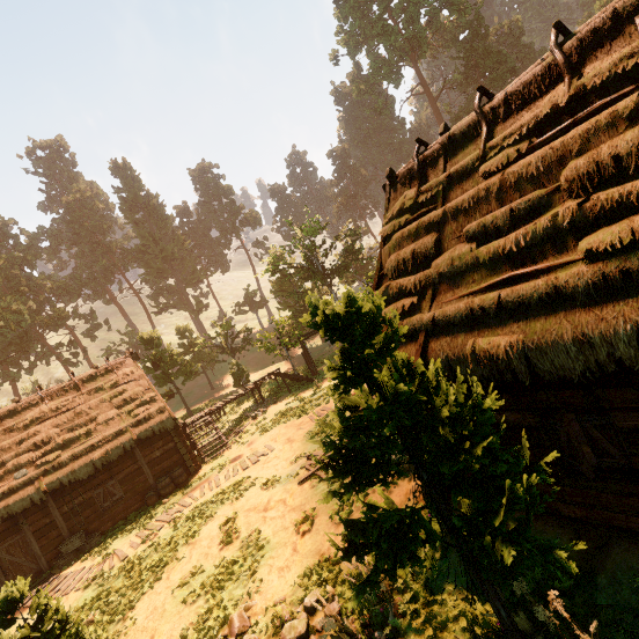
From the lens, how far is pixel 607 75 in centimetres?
595

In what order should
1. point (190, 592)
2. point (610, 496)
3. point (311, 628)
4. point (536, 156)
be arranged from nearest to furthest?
1. point (610, 496)
2. point (536, 156)
3. point (311, 628)
4. point (190, 592)

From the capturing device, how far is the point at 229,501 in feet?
48.1

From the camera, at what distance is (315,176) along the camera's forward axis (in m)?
73.9

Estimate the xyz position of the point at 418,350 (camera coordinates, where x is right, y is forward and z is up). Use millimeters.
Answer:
(1970, 7386, -592)

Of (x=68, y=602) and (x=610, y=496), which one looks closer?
(x=610, y=496)

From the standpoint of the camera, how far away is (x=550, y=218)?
581 centimetres

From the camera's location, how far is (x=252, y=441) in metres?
20.8

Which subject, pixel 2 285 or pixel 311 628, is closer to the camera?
pixel 311 628

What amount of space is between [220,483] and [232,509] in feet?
11.7

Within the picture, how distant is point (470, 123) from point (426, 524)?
8.36 m

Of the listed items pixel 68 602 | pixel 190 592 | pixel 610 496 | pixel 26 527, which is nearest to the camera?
pixel 610 496

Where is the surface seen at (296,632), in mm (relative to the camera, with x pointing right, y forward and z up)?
(-478, 8096, -6670)

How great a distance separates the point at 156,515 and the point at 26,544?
579 cm

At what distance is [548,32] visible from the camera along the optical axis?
226ft

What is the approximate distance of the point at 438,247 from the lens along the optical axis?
326 inches

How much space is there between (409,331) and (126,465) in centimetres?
1792

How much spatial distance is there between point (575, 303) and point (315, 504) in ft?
31.9

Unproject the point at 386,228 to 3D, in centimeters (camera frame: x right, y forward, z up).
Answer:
(183, 1012, 252)

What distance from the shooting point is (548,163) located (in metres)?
6.34

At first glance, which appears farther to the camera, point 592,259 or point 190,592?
point 190,592

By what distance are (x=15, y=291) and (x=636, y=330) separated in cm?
5610

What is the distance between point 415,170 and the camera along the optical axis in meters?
9.68
